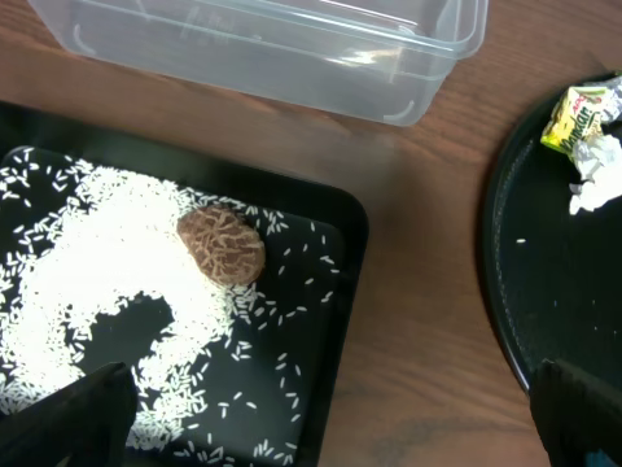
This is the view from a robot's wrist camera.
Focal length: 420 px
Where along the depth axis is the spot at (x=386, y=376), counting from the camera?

0.274 meters.

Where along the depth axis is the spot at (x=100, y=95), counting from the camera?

0.330 meters.

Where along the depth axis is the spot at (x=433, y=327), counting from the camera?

0.285 meters.

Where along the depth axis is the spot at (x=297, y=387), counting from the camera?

0.267 meters.

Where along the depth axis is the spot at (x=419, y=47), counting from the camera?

0.244 meters.

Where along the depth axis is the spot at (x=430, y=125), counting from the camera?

0.339 meters.

